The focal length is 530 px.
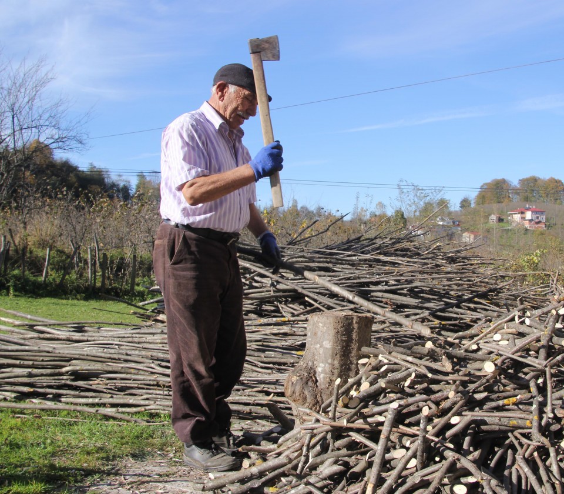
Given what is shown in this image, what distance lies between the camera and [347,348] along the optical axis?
2.80 m

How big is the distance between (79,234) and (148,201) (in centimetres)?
309

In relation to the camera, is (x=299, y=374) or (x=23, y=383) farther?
(x=23, y=383)

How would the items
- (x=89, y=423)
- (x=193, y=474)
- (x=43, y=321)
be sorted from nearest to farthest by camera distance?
(x=193, y=474) < (x=89, y=423) < (x=43, y=321)

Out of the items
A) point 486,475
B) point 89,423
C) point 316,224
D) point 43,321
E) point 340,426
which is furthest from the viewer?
point 316,224

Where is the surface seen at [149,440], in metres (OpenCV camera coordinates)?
(-0.83, 1.21, 3.34)

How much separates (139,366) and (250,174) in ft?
6.99

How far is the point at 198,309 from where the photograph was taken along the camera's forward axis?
9.14 ft

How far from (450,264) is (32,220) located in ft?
45.7

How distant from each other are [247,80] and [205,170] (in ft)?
1.99

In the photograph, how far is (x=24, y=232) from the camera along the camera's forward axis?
14648 millimetres

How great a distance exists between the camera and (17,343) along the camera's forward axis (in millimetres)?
4645

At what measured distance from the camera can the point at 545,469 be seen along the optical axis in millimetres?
2133

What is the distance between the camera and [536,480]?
79.7 inches

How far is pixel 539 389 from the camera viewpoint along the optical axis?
8.10ft

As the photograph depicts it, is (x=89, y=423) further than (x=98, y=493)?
Yes

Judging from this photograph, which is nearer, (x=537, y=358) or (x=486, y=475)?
(x=486, y=475)

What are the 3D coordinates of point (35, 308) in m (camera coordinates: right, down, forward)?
(-4.78, 1.19, 10.36)

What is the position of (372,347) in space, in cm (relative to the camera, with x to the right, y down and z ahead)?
(49, 54, 288)

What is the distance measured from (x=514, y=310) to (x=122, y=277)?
482 inches

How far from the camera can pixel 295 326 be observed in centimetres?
455

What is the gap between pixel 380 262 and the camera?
5.69 meters

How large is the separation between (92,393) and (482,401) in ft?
9.57
